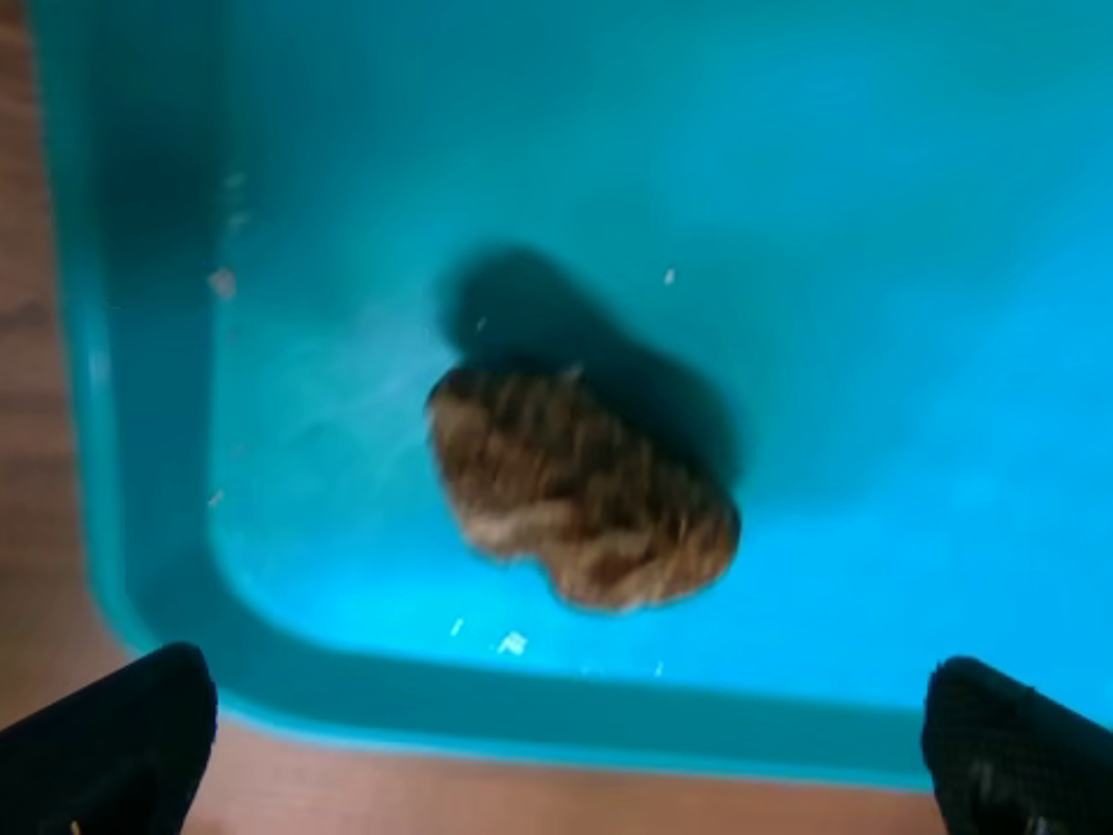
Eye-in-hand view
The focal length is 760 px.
Report the vector from the camera to the small brown food scrap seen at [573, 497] as three numbers in centimetres, with axes x right, y down, z forward.
(0.0, 1.1, 11.0)

